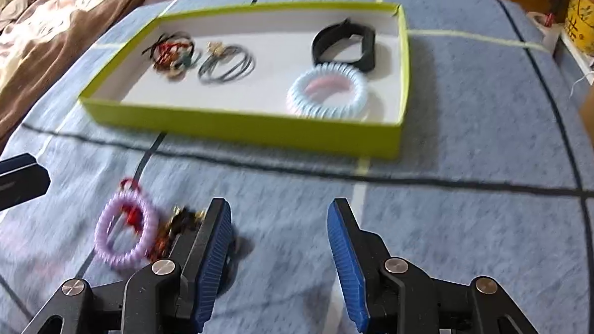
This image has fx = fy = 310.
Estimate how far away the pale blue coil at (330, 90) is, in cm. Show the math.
Physical size ≈ 5.4 cm
Edge pixels: (289, 89), (367, 92)
Size in pixels = √((367 - 289)² + (92 - 89)²) = 78 px
Distance from the camera = focal length × physical size / size in pixels = 310 × 5.4 / 78 = 21.5 cm
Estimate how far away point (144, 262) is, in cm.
16.2
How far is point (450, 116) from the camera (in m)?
0.191
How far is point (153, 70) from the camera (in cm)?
30.9
